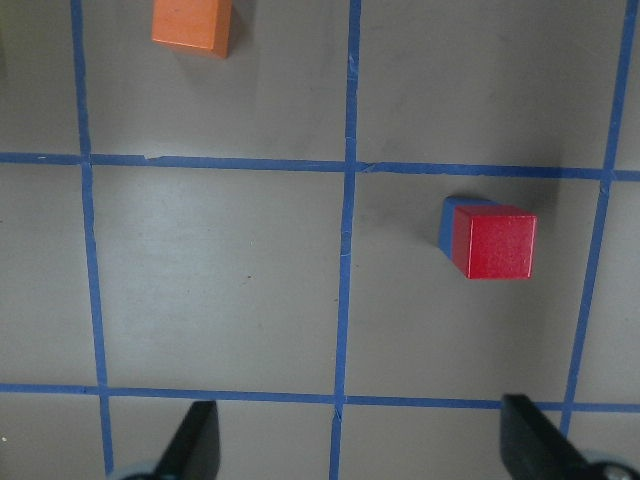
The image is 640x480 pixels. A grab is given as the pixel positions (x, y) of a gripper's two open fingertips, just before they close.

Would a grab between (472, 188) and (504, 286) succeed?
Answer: Yes

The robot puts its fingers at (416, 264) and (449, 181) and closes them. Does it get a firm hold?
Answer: No

